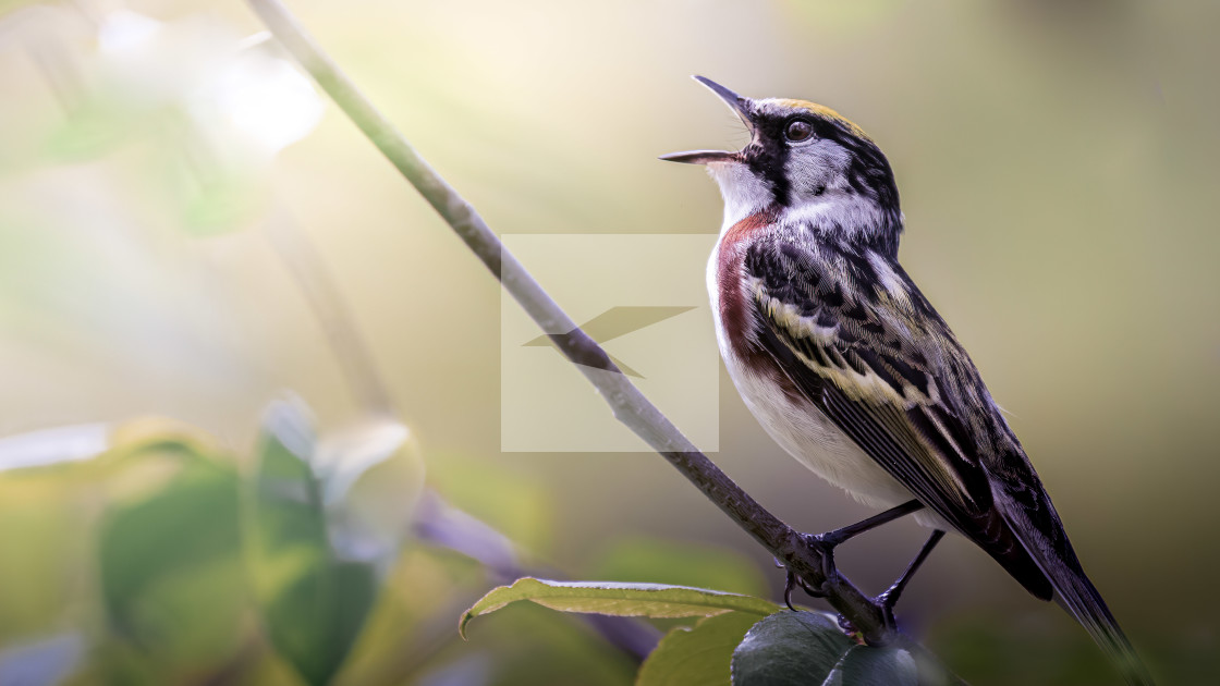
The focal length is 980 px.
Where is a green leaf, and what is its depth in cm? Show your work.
Location: (619, 598)
Edge pixels: (475, 603), (778, 605)
Size in pixels = sqrt((778 - 475)^2 + (605 - 603)^2) = 303 px
Real size ≈ 4.7 cm
Depth = focal length * real size / size in pixels = 980 * 4.7 / 303 = 15.2 cm
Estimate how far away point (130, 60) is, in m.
0.18
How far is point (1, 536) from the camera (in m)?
0.21
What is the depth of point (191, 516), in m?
0.18
